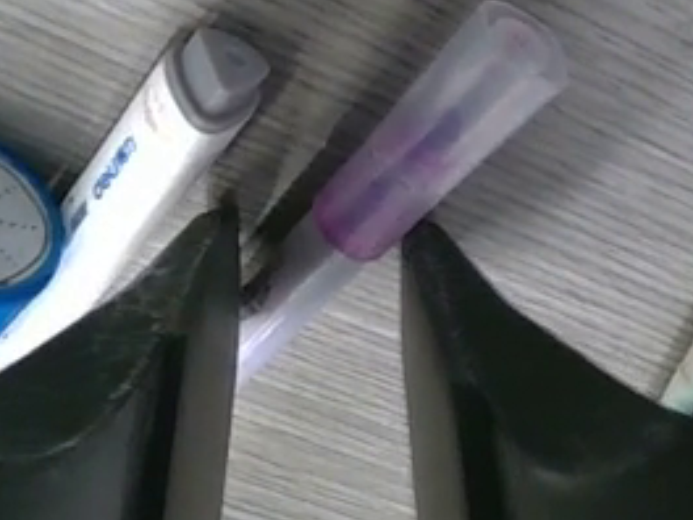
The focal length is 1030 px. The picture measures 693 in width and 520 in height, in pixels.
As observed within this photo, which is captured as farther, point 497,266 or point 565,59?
point 497,266

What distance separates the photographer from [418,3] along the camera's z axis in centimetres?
12.0

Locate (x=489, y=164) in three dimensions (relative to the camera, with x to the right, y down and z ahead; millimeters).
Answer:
(19, -13, 138)

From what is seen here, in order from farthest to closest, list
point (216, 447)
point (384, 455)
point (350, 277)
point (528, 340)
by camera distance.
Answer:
point (384, 455) > point (350, 277) > point (216, 447) > point (528, 340)

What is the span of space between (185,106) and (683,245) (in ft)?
0.242

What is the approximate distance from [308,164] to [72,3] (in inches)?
1.50

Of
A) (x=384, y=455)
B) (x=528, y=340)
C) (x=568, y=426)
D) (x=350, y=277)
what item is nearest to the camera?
(x=568, y=426)

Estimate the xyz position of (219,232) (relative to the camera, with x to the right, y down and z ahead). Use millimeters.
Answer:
(-17, -4, 135)

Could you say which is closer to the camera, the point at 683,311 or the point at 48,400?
the point at 48,400

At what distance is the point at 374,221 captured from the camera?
138mm

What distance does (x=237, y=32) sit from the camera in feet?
0.409

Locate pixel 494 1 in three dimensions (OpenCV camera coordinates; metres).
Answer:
(0.017, -0.030, 0.118)

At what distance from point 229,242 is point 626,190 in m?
0.054

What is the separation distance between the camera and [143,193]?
0.431 ft

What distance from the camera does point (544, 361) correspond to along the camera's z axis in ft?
0.304

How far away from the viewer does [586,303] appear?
0.159 meters

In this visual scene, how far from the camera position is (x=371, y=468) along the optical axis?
0.652 ft

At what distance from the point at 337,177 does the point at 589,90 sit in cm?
3.5

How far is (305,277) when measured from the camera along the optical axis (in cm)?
14.8

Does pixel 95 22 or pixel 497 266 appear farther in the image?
pixel 497 266

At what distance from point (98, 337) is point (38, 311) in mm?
50

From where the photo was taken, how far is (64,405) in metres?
0.080

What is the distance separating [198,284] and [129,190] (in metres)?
0.025
